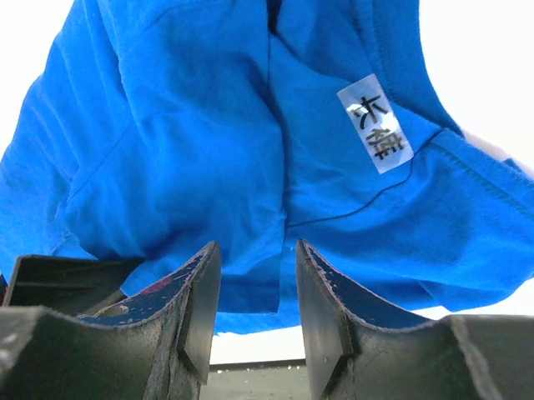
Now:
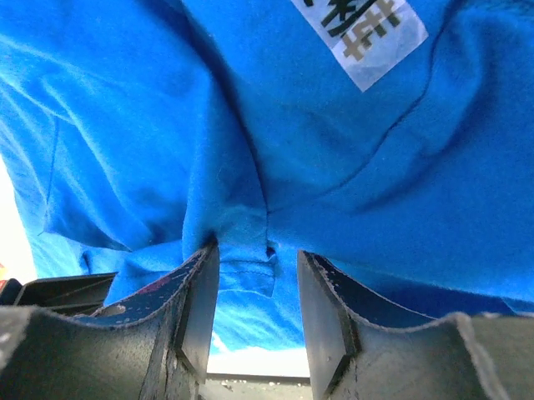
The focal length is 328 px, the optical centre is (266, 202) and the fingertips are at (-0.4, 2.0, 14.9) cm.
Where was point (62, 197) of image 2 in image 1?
[89, 195]
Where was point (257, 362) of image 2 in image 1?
[228, 348]
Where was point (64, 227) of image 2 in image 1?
[76, 220]
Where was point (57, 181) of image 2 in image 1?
[94, 181]
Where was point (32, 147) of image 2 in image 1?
[86, 149]
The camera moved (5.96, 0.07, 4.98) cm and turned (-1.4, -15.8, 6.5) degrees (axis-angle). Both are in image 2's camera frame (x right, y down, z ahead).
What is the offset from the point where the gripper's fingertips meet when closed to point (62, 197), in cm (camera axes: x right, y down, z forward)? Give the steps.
Same point in image 1: (89, 195)
Lens distortion: small
Without the rotation = (89, 195) rotated by (1.4, 15.8, -6.5) degrees = (193, 201)
Parallax in x = 193 - 62 = 131 px
Pixels from centre = 193 - 266 = -73 px
Depth = (focal length * move right - pixels from centre * move ahead) / parallax = (328 * 5.96 - (-73) * 4.98) / 131 = (1954.88 - (-363.54)) / 131 = 2318.42 / 131 = 17.7 cm
Right of the camera ~ -11.2 cm
Down from the camera ~ -0.3 cm
Offset = (right, down, depth) - fingertips = (-11.2, -0.3, 17.7) - (-0.4, 2.0, 14.9) = (-10.8, -2.3, 2.8) cm
Is that point where the fingertips would close? no
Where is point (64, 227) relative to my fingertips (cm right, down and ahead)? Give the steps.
Same point in image 1: (76, 220)
Lens distortion: small
Without the rotation = (76, 220) rotated by (1.4, 15.8, -6.5) degrees = (185, 225)
Parallax in x = 185 - 64 = 121 px
Pixels from centre = 185 - 266 = -81 px
Depth = (focal length * move right - pixels from centre * move ahead) / parallax = (328 * 5.96 - (-81) * 4.98) / 121 = (1954.88 - (-403.38)) / 121 = 2358.26 / 121 = 19.5 cm
Right of the camera ~ -12.2 cm
Down from the camera ~ 1.5 cm
Offset = (right, down, depth) - fingertips = (-12.2, 1.5, 19.5) - (-0.4, 2.0, 14.9) = (-11.8, -0.5, 4.6) cm
Is that point where the fingertips would close? no
